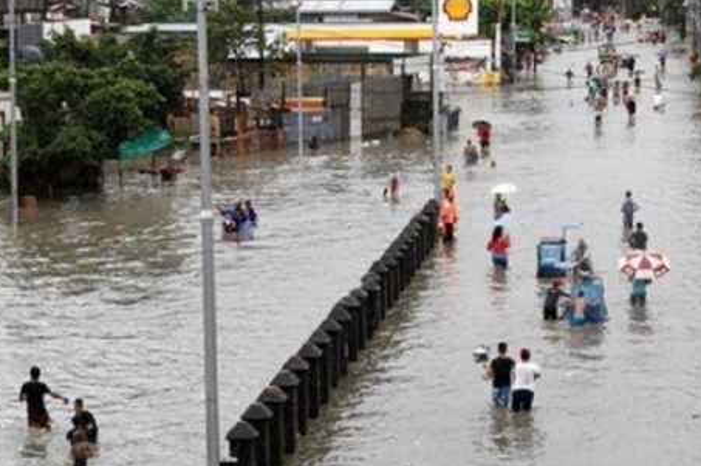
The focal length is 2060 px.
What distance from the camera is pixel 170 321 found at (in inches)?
1361

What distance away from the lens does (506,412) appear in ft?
86.4

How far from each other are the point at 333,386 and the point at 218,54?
172 ft

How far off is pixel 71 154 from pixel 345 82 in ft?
66.2

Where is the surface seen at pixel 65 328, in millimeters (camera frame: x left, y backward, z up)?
(4716, -34014, -1589)

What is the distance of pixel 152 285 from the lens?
3897 centimetres

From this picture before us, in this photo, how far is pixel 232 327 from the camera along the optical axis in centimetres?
3375

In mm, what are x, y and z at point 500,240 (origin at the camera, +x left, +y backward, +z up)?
(-2849, -39053, -147)

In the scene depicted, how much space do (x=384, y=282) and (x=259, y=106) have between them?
42828mm

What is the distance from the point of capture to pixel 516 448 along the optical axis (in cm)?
2436

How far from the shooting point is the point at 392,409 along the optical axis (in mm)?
26747

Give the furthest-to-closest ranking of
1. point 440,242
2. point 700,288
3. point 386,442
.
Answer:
point 440,242, point 700,288, point 386,442

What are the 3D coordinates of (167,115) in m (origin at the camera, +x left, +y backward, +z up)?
(6.17, -69.51, 3.97)

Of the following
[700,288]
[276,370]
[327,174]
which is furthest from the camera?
[327,174]

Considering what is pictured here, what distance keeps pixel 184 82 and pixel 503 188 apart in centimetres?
3213

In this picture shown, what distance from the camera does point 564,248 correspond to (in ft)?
125

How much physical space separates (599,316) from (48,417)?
34.1 ft

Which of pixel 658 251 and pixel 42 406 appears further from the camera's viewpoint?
pixel 658 251

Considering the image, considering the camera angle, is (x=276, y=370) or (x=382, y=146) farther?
(x=382, y=146)

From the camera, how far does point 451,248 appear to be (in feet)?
141

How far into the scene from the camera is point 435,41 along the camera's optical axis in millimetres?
46409

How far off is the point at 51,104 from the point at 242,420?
120 feet

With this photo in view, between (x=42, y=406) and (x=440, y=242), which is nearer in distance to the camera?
(x=42, y=406)
